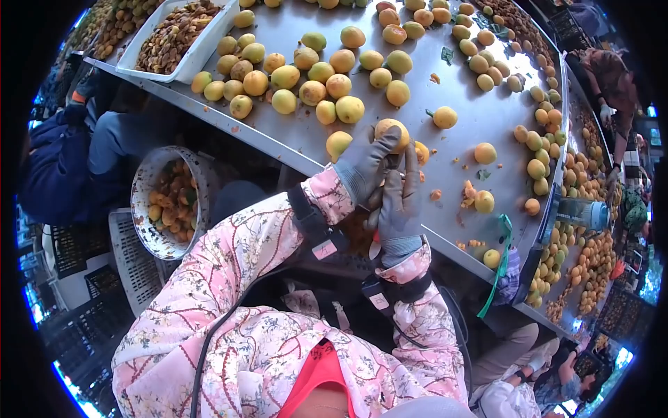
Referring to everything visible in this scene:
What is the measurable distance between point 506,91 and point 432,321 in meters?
0.589

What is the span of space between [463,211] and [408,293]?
0.241m

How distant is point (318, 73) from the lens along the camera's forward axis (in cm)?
32.7

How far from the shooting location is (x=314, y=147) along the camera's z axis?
391 mm

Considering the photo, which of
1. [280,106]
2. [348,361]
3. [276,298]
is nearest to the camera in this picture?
[348,361]

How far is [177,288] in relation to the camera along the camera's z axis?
0.535ft

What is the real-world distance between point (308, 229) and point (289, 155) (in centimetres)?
13.3

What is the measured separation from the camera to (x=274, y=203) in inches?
10.35

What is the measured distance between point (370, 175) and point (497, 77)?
0.445 meters

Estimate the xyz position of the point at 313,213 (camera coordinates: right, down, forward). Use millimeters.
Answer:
(-37, 3, 262)

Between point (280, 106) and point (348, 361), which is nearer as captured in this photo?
point (348, 361)

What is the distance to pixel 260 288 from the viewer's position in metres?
0.327

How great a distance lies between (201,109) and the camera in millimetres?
302

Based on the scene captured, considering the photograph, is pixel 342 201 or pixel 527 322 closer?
pixel 342 201

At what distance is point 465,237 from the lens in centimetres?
41.6

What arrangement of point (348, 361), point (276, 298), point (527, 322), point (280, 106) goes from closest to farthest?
point (348, 361) → point (280, 106) → point (276, 298) → point (527, 322)

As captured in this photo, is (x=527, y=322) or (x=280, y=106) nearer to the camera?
(x=280, y=106)

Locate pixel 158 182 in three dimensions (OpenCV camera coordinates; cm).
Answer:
(-58.6, -9.2, 48.5)

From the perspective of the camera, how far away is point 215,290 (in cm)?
19.5

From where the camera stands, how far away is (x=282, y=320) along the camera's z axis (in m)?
0.258

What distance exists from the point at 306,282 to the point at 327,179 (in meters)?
0.668

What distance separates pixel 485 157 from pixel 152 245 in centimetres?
90.0

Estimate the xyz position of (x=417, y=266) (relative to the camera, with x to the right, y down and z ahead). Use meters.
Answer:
(0.096, 0.072, 0.260)
